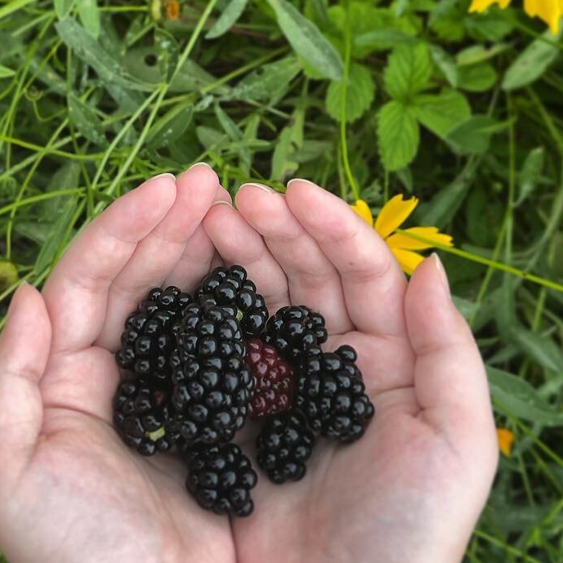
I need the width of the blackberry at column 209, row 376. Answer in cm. My estimate is 2.2 cm.
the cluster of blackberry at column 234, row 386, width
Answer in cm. Probably around 6.8 cm.
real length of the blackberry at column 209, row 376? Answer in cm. Roughly 3.7 cm at its longest.
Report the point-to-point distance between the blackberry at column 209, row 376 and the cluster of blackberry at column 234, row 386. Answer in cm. Somewhere around 0.7 cm.
